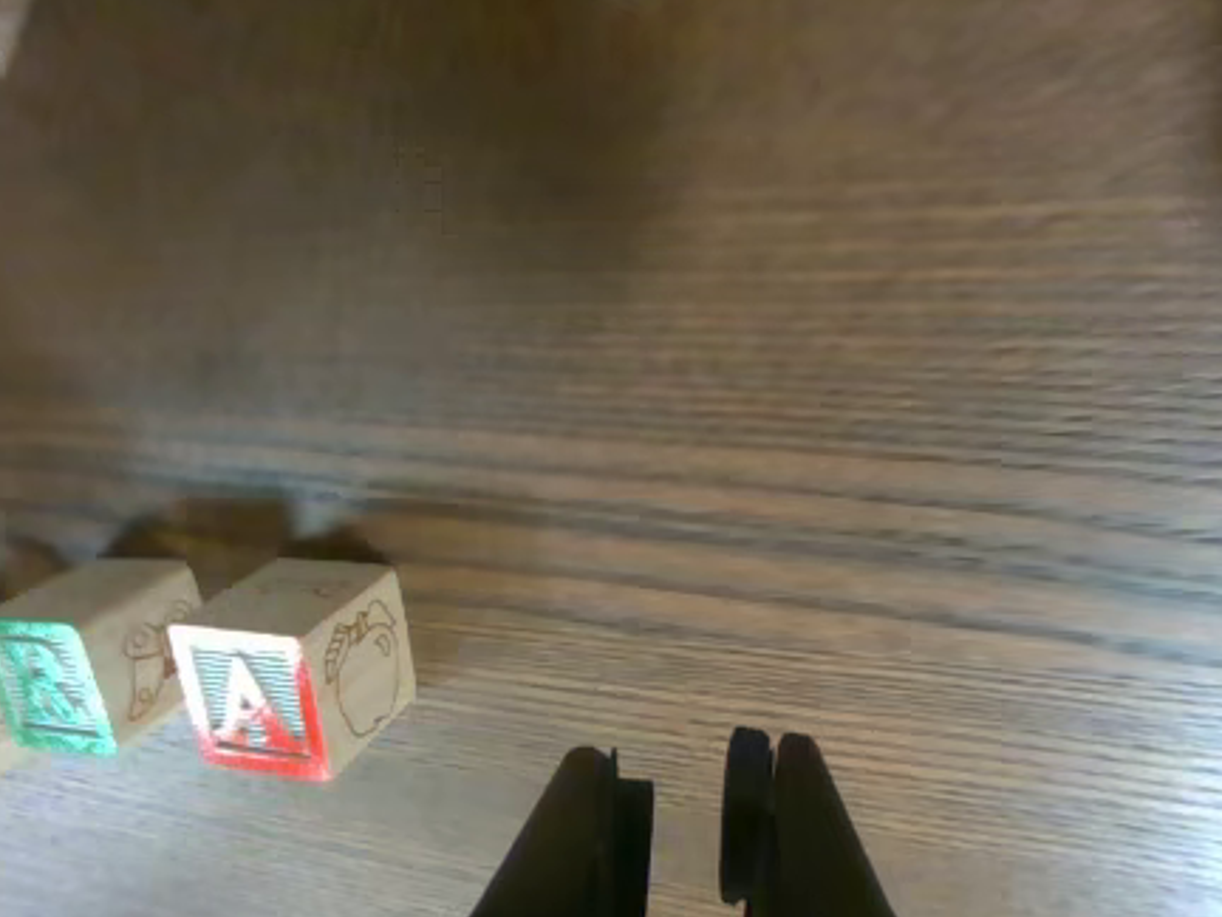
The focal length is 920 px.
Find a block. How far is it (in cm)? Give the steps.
Location: (289, 649)
Edge pixels: (186, 691), (409, 651)
Apparent size = √((409 − 186)² + (691 − 651)²) = 227 px
Real size ≈ 4.1 cm
Distance = focal length × real size ÷ apparent size = 920 × 4.1 ÷ 227 = 16.6 cm
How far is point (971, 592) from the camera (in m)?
0.15
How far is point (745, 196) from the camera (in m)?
0.14
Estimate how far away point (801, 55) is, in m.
0.13
